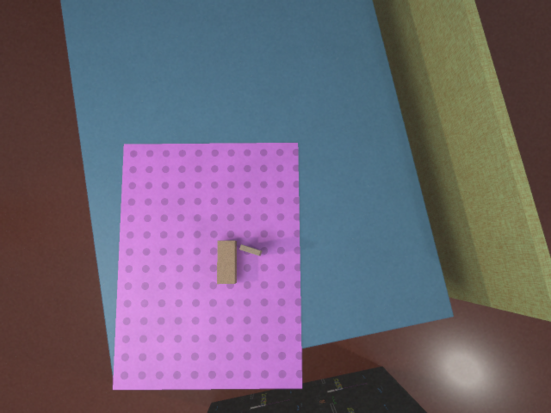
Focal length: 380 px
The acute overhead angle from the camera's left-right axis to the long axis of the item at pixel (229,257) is 90°.
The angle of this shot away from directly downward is 7°.
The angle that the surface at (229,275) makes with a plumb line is 90°.
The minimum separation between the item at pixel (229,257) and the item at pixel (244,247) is 1.1 centimeters.
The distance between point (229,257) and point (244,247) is 5.2 centimeters.
